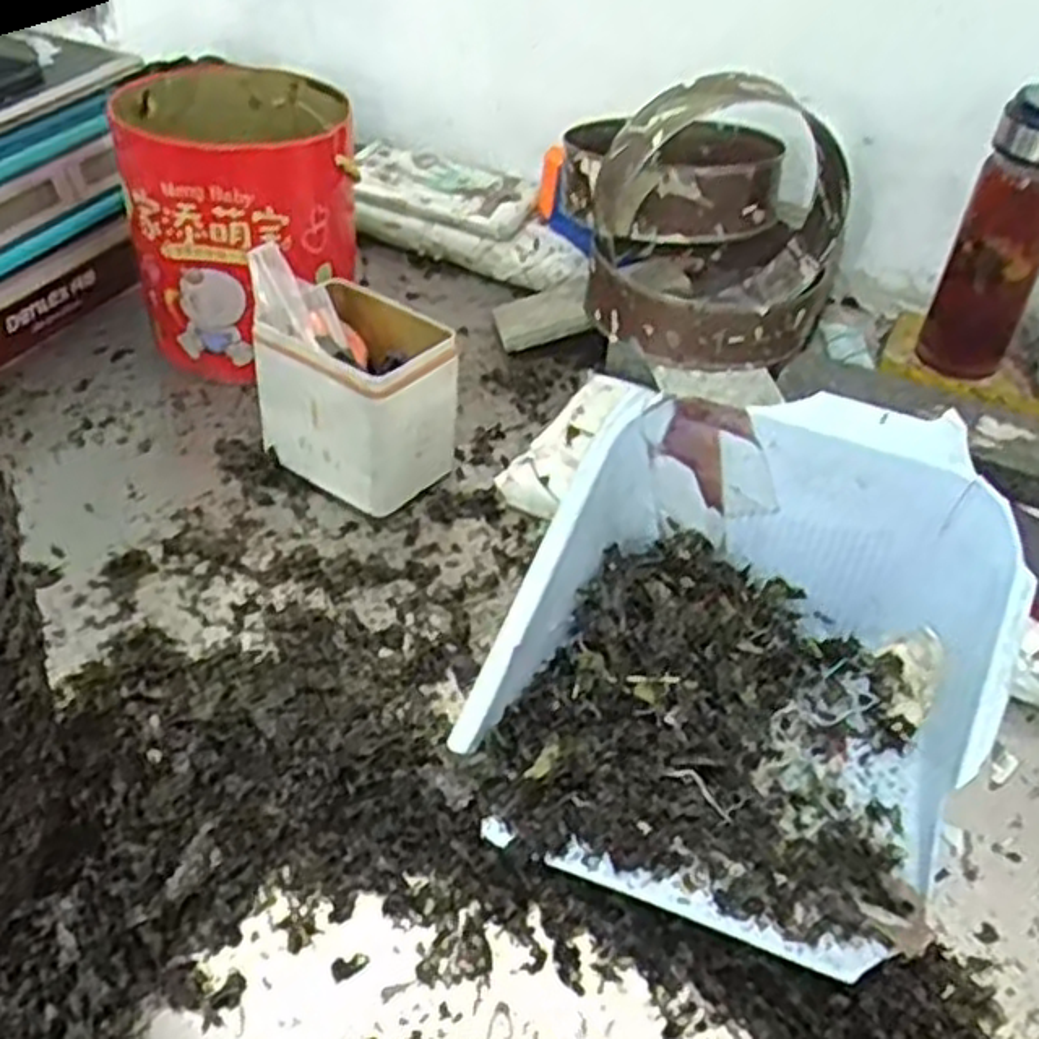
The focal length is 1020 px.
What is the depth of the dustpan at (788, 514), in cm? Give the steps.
Opposite edges: (952, 411), (727, 936)
Real span ≈ 29.4 cm
Span in pixels = √((952 − 727)² + (936 − 411)²) = 571 px
Depth = focal length × real span / span in pixels = 1020 × 29.4 / 571 = 52.5 cm
